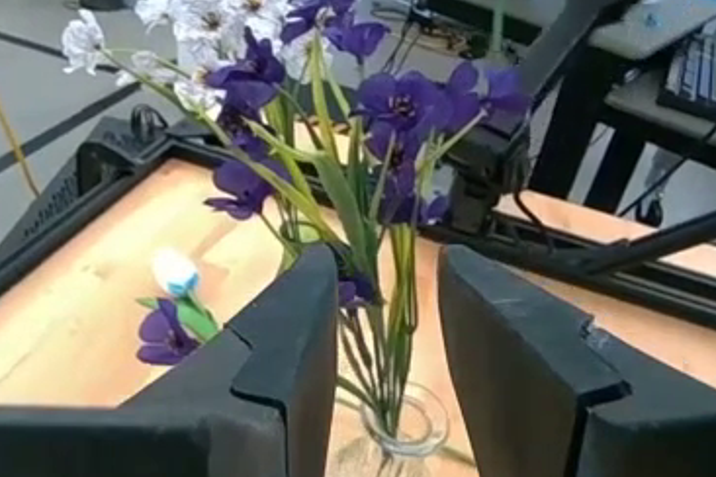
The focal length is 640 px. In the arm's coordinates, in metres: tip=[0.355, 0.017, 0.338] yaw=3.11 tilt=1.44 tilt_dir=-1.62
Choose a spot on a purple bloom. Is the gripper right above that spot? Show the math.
Purple bloom: at (169, 343)
Spot straight below the gripper: below the picture
Error right in the picture ≈ -0.054 m
Error up in the picture ≈ 0.097 m
Picture right, in the arm's axes = (cos(yaw), sin(yaw)) = (cos(3.11), sin(3.11)) = (-1.000, 0.032)
Picture up, in the arm's axes = (-sin(yaw), cos(yaw)) = (-0.032, -1.000)
Move = error right · picture right + error up · picture up = -0.054 · (-1.000, 0.032) + 0.097 · (-0.032, -1.000) = (0.051, -0.099) m
New position = tip + move = (0.355, 0.017) + (0.051, -0.099) = (0.406, -0.082) m
Distance to move = √(0.051² + (-0.099)²) = 0.111 m
Lined up (within 0.02 m)? 0.111 ≥ 0.02, so no
